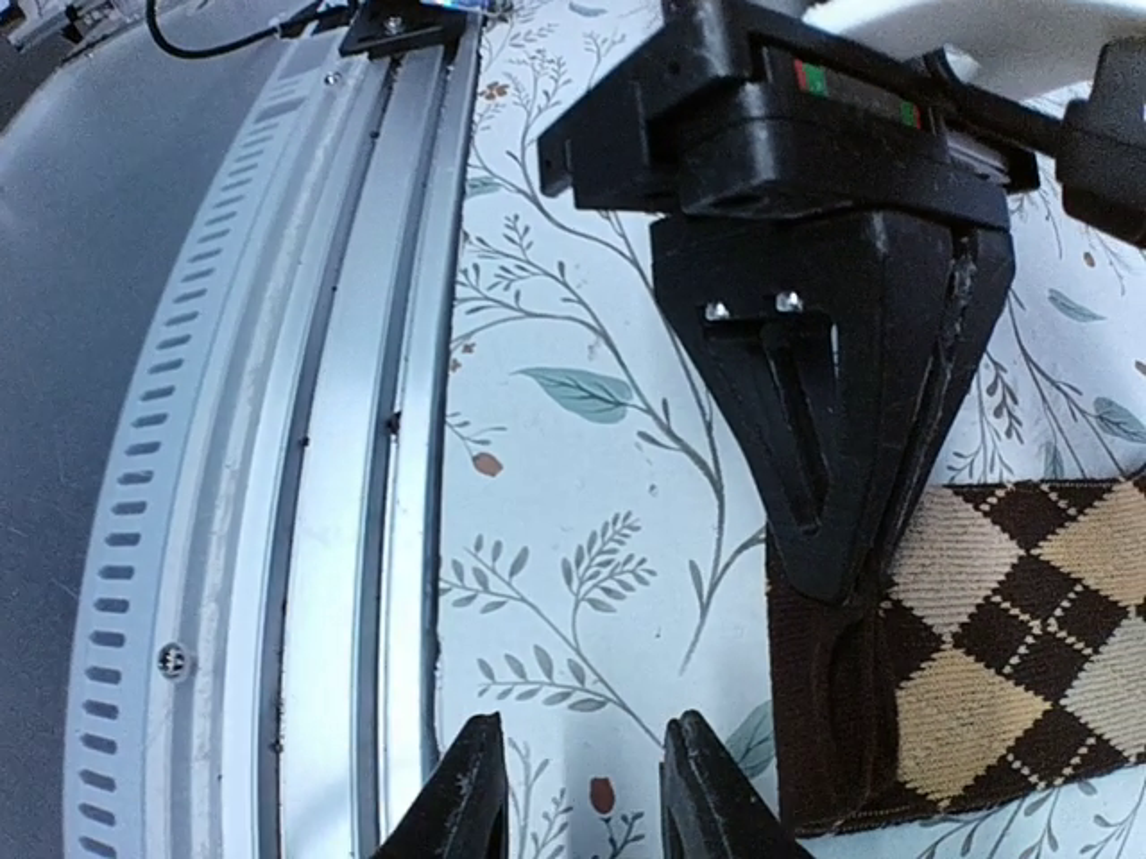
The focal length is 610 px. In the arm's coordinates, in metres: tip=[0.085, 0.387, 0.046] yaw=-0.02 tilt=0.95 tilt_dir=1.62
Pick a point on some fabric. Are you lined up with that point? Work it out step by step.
Fabric: pixel (1000, 652)
Where the gripper would land if lowered vertically: (600, 736)
Error right in the picture ≈ 0.095 m
Error up in the picture ≈ 0.006 m
Picture right, in the arm's axes = (cos(yaw), sin(yaw)) = (cos(-0.02), sin(-0.02)) = (1.000, -0.020)
Picture up, in the arm's axes = (-sin(yaw), cos(yaw)) = (0.020, 1.000)
Move = error right × picture right + error up × picture up = 0.095 × (1.000, -0.020) + 0.006 × (0.020, 1.000) = (0.095, 0.004) m
Goal = tip + move = (0.085, 0.387) + (0.095, 0.004) = (0.180, 0.391) m
Distance to move = √(0.095² + 0.004²) = 0.095 m
Lined up (within 0.02 m)? 0.095 ≥ 0.02, so no
